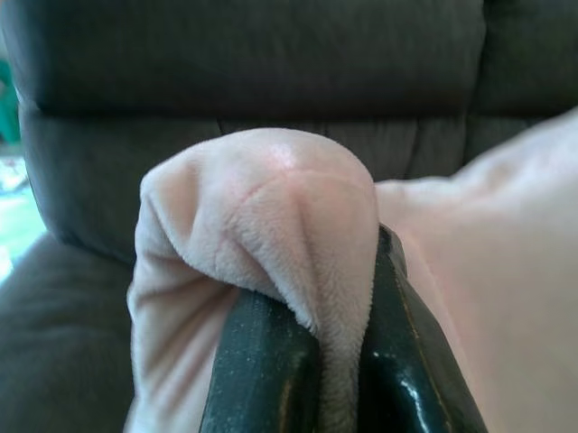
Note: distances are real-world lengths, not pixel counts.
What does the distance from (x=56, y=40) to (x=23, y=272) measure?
31.5cm

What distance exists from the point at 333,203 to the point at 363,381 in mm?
28

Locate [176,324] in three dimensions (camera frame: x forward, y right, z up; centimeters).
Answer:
(10.5, -3.3, -3.2)

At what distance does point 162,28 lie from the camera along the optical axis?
1.524 ft

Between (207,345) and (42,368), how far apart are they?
0.382 metres

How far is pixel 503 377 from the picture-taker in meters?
0.086

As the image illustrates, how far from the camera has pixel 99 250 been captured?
1.751ft

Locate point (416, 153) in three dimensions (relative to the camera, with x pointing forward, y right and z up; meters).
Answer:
(0.614, 0.211, 0.102)

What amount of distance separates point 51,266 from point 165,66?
1.049 feet

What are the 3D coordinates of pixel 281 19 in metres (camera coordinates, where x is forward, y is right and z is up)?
(0.484, -0.014, 0.259)

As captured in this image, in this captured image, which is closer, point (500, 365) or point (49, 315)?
point (500, 365)

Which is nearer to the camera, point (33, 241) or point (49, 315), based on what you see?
point (49, 315)

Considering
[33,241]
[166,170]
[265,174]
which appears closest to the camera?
[265,174]

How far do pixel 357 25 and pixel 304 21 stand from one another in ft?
0.247

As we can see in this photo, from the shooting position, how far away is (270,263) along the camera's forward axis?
58mm

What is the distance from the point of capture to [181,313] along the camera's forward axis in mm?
104

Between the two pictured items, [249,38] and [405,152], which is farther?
[405,152]

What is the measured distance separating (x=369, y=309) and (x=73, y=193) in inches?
21.67

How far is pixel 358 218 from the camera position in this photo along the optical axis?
63 mm

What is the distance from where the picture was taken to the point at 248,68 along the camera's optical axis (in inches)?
19.53

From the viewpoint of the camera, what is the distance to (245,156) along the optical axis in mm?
71

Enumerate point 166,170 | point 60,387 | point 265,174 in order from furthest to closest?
point 60,387
point 166,170
point 265,174

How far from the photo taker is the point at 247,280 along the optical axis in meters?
0.061
